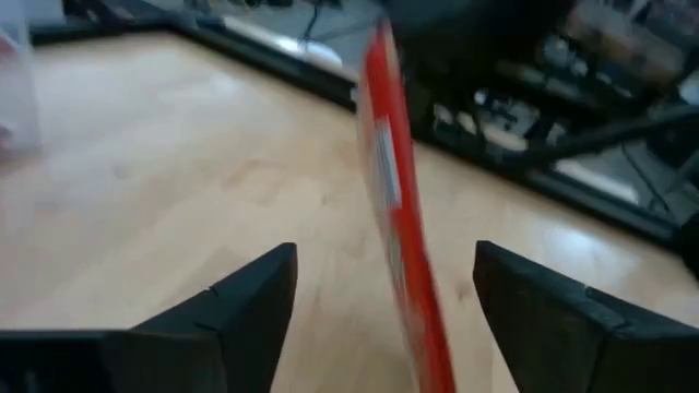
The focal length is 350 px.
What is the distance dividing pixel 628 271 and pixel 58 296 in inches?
18.67

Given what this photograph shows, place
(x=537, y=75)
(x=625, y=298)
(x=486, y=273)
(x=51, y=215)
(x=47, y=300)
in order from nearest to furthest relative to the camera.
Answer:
(x=486, y=273), (x=47, y=300), (x=51, y=215), (x=625, y=298), (x=537, y=75)

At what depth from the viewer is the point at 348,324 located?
0.216 meters

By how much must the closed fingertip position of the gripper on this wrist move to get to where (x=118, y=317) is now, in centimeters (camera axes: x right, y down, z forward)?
(-13.0, 4.1, 6.9)

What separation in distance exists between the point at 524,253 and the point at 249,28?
20.65 inches

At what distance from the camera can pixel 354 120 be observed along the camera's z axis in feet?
1.486

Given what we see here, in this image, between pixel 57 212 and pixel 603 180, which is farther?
pixel 603 180

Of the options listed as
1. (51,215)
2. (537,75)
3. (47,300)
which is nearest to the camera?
(47,300)

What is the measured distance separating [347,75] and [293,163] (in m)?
0.252

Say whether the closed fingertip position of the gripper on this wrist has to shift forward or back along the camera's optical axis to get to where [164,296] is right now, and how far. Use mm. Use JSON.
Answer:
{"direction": "forward", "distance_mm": 86}

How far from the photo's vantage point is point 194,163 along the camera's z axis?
29.4cm

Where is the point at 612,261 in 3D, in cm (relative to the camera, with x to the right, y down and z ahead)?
(27.3, 6.5, 36.8)

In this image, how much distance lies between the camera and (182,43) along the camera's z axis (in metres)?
0.489

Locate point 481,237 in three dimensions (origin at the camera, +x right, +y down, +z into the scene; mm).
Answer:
(121, 35, 331)

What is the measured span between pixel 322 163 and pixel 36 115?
219 mm

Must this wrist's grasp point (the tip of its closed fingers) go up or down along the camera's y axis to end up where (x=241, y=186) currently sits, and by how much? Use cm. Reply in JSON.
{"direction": "up", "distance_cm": 3.0}

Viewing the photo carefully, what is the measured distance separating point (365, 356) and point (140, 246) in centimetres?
15.1

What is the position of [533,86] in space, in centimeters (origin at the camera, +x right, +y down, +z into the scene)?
(36.0, -22.5, 69.9)

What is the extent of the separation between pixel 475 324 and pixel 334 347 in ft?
0.346

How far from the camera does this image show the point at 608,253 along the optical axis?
1.243ft

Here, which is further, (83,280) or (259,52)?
(259,52)

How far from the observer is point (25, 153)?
24.7cm

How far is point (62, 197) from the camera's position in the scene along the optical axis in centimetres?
22.7

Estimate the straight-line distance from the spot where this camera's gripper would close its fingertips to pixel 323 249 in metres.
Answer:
0.154

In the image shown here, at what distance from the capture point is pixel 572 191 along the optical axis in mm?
440

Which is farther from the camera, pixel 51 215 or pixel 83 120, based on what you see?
pixel 83 120

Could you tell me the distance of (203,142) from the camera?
1.050 feet
